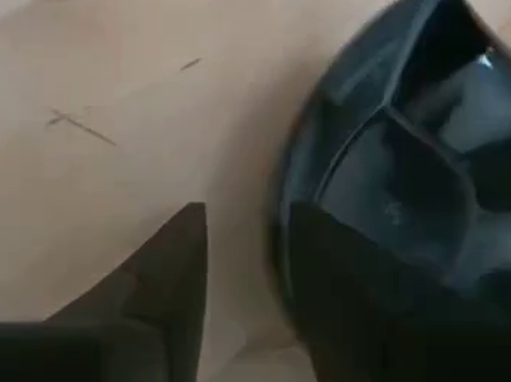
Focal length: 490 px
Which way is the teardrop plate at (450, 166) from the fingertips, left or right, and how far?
49 millimetres right
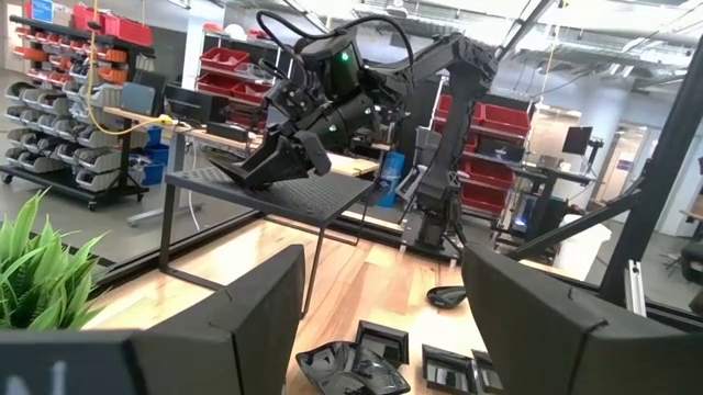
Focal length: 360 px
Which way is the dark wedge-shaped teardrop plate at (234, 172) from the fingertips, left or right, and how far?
171 millimetres left
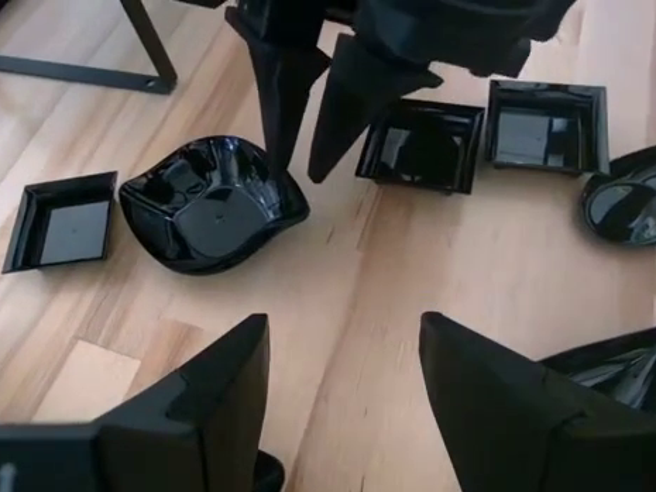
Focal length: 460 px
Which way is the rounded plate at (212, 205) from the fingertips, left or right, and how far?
65 millimetres left
